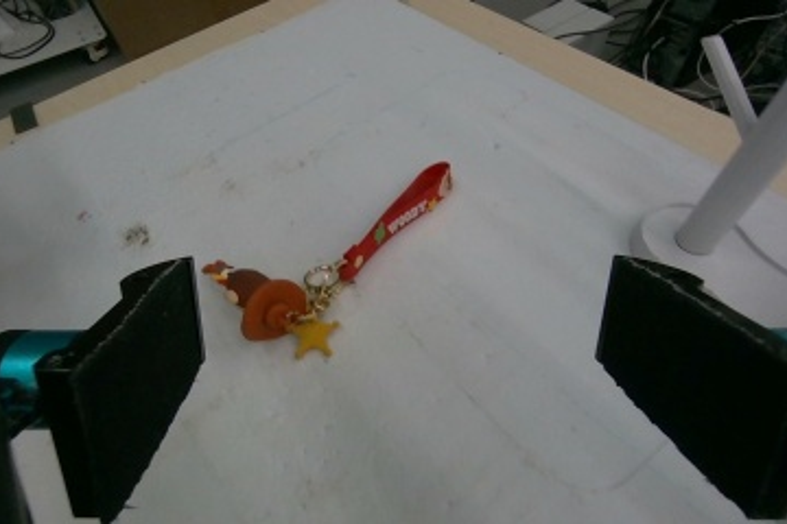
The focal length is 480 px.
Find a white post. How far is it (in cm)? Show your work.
Position in the image: (779, 136)
Opposite edges: (742, 145), (779, 172)
Span in pixels = sqrt((779 - 742)^2 + (172 - 145)^2) = 46 px
True span: about 2.1 cm
Depth = focal length * true span / span in pixels = 480 * 2.1 / 46 = 21.9 cm
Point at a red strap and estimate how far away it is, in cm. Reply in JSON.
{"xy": [429, 191], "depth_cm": 30.3}
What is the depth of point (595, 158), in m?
0.33
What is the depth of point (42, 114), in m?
0.45
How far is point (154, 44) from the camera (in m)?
1.66
